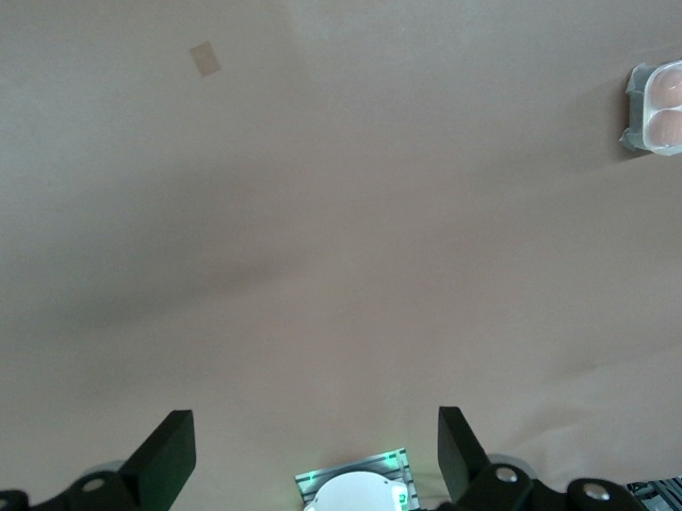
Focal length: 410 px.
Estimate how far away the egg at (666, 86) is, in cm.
44.4
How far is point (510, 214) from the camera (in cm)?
54.8
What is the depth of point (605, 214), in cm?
56.1
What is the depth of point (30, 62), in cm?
42.7
